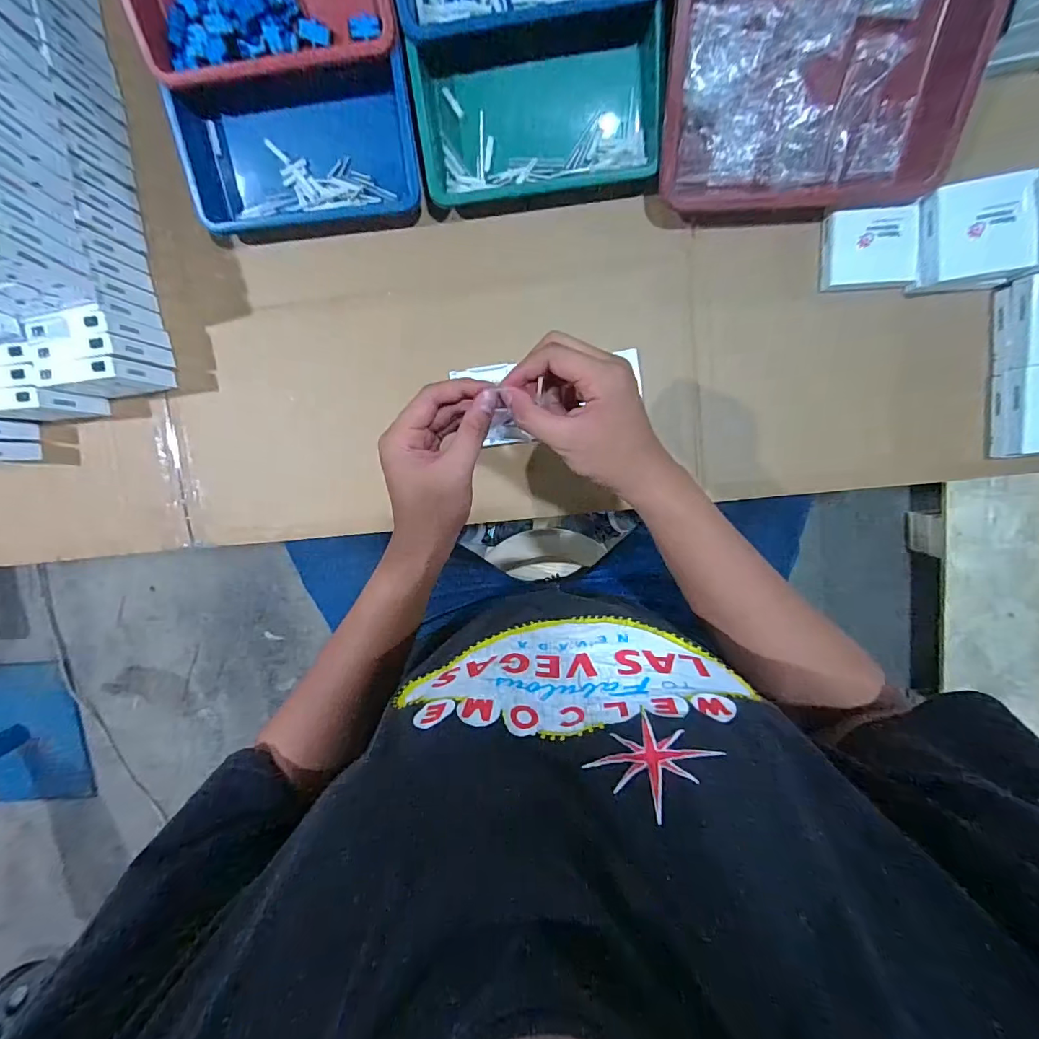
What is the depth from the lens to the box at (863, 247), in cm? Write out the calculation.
Edges: (821, 247), (919, 247)
True size across the view ≈ 9.9 cm
Apparent size = 919 − 821 = 98 px
Focal length ≈ 480 px
Depth = focal length × true size / apparent size = 480 × 9.9 / 98 = 48.5 cm
